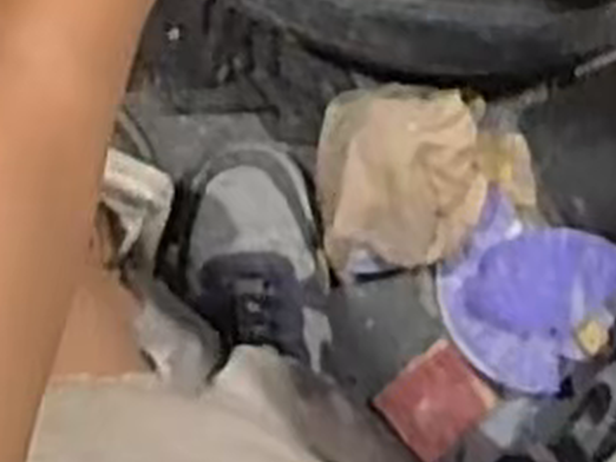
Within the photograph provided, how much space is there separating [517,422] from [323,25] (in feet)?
1.043

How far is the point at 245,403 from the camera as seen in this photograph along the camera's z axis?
58.5 centimetres

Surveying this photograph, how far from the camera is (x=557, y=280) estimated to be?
32.88 inches

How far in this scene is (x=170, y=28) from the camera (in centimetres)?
84.7

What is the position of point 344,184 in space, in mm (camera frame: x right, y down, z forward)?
(23, -29, 812)

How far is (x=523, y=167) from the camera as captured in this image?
34.03 inches

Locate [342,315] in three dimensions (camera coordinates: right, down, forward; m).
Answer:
(0.023, 0.055, 0.866)

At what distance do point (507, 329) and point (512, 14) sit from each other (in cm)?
22.7

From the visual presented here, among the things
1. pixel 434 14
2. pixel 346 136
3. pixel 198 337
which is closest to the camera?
pixel 198 337

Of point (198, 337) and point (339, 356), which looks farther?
point (339, 356)

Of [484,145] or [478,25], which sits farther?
[484,145]

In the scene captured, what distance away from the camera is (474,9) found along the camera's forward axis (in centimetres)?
71.2

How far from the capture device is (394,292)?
871 millimetres

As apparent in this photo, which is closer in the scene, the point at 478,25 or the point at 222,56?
the point at 478,25

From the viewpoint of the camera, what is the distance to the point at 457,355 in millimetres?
862

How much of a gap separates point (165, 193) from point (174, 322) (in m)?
0.132

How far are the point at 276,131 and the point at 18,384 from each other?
1.944 feet

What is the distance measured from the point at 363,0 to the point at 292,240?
179 mm

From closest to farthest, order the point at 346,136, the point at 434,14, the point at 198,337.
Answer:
1. the point at 198,337
2. the point at 434,14
3. the point at 346,136

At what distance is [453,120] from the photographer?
0.807 meters

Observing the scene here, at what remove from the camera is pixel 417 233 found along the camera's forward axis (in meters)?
0.816

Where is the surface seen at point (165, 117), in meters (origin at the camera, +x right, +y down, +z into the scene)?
(-0.094, -0.075, 0.867)

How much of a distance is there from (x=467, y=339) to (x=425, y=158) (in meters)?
0.130
